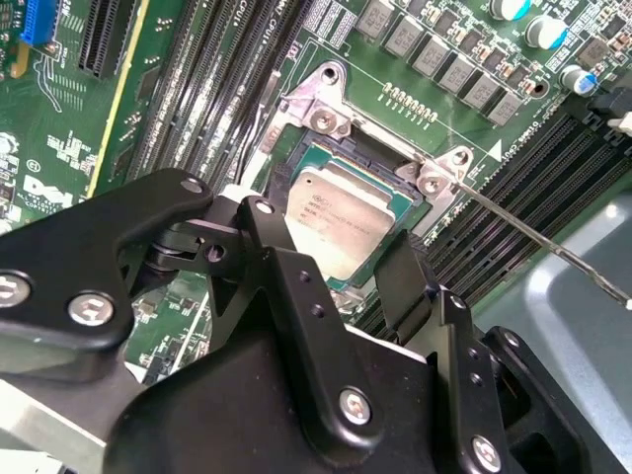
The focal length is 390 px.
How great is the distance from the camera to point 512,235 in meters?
0.160

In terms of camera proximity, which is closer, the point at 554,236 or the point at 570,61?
the point at 570,61

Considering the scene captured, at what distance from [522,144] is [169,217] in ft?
0.401

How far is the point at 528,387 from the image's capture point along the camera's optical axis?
0.103 metres

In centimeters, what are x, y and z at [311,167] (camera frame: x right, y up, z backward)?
(-0.1, 2.4, -14.3)

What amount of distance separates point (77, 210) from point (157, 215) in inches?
0.64

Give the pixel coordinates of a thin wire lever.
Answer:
(538, 240)

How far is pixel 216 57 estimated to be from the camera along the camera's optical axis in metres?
0.126

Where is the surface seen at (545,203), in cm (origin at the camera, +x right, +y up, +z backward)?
(9.0, 1.2, -15.1)

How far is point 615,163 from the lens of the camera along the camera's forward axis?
5.50 inches

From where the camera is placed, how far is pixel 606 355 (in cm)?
13.4

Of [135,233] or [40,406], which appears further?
[135,233]

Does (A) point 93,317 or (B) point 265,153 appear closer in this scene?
(A) point 93,317

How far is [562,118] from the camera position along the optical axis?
0.432 ft

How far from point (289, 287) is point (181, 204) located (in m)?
0.038

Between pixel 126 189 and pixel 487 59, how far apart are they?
11.4 centimetres

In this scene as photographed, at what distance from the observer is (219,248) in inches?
4.42

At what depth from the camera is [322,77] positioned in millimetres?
129

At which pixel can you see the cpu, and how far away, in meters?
(341, 222), 0.151 meters
